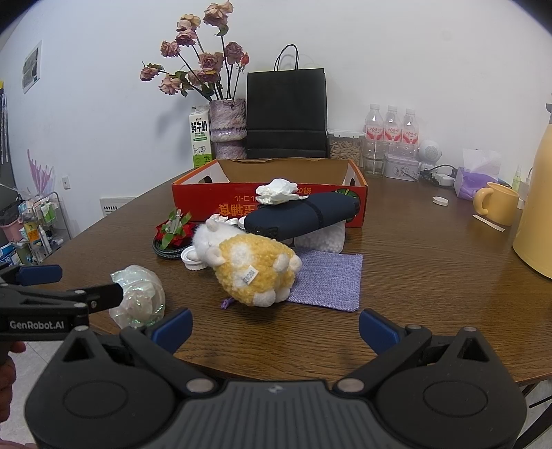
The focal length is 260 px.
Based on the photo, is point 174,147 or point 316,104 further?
point 174,147

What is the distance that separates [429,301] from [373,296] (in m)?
0.069

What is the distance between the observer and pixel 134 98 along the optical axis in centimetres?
90.2

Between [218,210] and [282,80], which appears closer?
[218,210]

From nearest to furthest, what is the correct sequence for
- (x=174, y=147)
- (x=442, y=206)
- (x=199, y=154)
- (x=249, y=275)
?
(x=249, y=275) < (x=442, y=206) < (x=199, y=154) < (x=174, y=147)

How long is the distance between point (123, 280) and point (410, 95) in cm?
93.3

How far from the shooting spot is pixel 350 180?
522mm

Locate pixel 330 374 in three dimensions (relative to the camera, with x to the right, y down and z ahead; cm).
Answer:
(4.4, 10.1, 18.7)

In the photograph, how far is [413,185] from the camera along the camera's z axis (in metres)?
0.640

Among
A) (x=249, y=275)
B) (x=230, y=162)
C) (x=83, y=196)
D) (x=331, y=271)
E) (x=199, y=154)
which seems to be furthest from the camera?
(x=83, y=196)

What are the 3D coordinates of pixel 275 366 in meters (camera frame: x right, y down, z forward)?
(-0.001, 0.096, 0.198)

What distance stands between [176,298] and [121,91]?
1.206 metres

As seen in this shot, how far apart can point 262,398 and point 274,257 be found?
0.149 meters

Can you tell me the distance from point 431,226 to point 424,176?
391mm

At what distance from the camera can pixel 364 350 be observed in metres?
0.206

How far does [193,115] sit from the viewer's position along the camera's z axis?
0.798 m

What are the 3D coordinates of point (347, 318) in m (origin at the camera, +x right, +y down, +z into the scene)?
(0.070, 0.068, 0.242)

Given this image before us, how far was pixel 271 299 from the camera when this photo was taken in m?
0.201

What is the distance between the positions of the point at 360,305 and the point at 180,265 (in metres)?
0.236

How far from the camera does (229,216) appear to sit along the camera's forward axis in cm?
43.3

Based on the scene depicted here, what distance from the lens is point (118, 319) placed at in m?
0.209

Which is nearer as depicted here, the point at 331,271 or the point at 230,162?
the point at 331,271

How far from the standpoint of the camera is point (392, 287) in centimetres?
27.8
